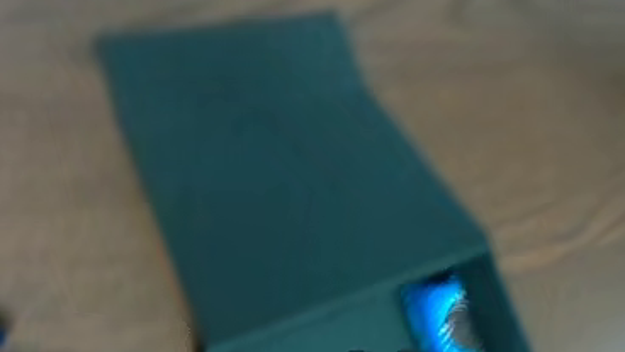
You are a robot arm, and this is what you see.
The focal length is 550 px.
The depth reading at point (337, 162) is 0.406m.
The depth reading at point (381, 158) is 0.413m.
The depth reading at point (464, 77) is 0.517m.
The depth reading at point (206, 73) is 0.437m.
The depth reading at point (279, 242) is 0.349m.
